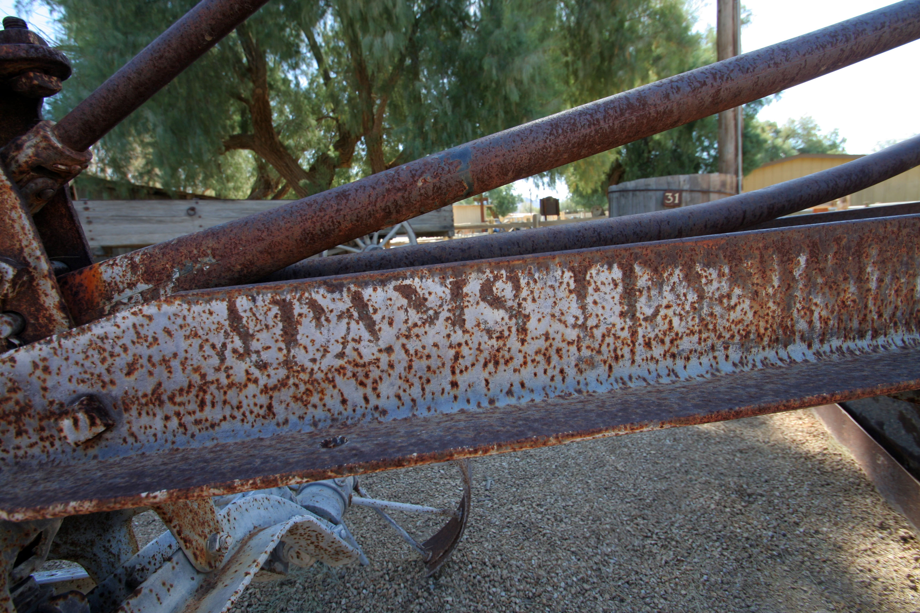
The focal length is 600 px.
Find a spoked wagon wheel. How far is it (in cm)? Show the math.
Location: (376, 240)
Endpoints: (323, 255), (413, 231)
Size in the image = √((413 − 323)² + (255 − 231)²) = 93 px
Real size ≈ 70.0 cm
Depth = focal length × real size ÷ size in the image = 600 × 70.0 ÷ 93 = 451.6 cm
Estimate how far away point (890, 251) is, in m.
1.06
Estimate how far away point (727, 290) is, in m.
1.02
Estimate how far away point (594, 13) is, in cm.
524.5
